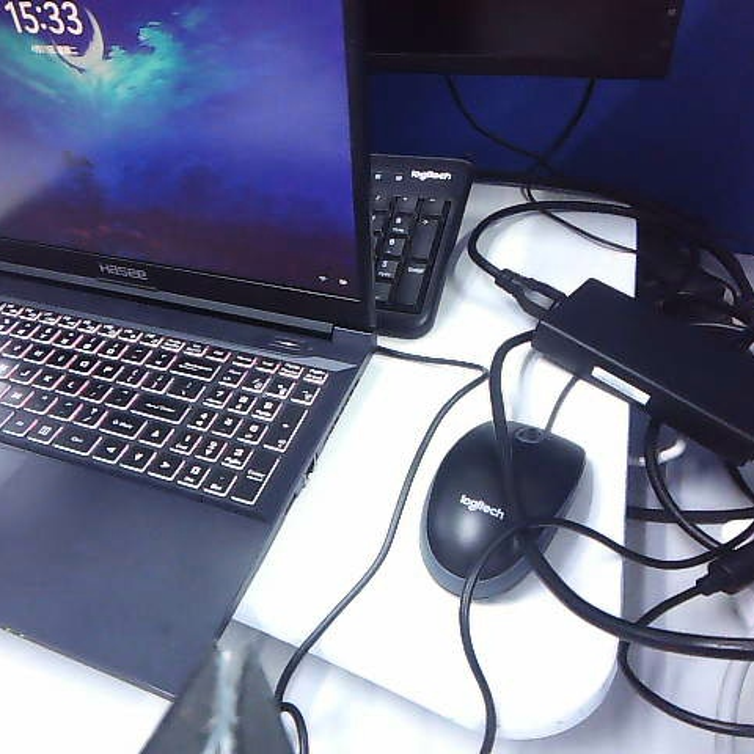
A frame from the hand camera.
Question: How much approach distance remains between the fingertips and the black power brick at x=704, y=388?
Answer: Approximately 271 mm.

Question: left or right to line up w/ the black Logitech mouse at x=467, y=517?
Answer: Right.

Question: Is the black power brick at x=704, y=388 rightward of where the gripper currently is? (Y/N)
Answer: Y.

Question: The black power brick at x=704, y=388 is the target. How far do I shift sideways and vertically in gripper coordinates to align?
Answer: Right: 225 mm, down: 129 mm.

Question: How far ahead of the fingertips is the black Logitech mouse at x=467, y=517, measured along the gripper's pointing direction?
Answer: Approximately 180 mm.

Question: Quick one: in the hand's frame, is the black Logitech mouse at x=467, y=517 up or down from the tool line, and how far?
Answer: Down: 141 mm.

